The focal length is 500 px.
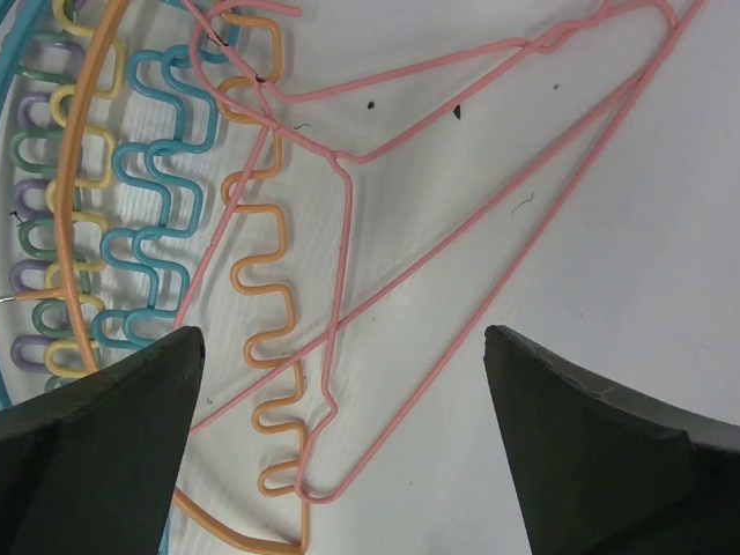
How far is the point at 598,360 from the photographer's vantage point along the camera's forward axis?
331 millimetres

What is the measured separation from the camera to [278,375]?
0.313 metres

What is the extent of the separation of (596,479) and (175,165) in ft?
0.831

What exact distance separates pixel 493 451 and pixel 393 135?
21.8 cm

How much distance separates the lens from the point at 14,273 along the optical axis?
0.911 ft

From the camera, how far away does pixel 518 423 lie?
124 millimetres

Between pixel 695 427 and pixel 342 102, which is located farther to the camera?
pixel 342 102

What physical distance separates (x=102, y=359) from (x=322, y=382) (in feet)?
0.438

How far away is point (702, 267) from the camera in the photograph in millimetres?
321

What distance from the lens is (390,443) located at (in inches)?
13.14

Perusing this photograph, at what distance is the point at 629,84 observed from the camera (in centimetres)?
28.6

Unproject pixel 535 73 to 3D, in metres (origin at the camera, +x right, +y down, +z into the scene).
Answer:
(0.092, -0.113, 0.281)

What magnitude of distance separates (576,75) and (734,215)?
13.5 centimetres

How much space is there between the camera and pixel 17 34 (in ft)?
0.717

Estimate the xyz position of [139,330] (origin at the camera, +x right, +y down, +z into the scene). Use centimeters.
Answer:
(-13.7, 3.1, 28.9)

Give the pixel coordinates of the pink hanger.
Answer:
[415,231]

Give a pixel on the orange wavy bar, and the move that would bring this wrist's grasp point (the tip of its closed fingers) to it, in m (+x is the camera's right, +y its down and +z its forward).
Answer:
[290,306], offset (-0.039, 0.000, 0.149)

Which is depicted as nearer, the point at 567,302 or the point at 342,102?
the point at 342,102

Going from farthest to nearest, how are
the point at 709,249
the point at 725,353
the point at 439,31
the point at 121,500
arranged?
the point at 725,353, the point at 709,249, the point at 439,31, the point at 121,500
